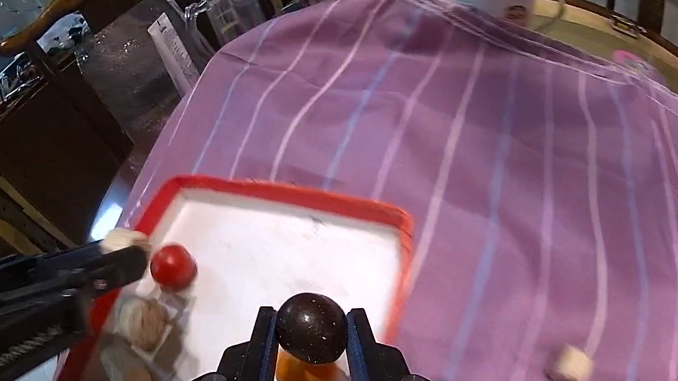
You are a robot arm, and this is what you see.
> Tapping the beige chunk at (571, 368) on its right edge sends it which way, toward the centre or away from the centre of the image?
toward the centre
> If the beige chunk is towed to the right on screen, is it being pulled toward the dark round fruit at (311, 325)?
no
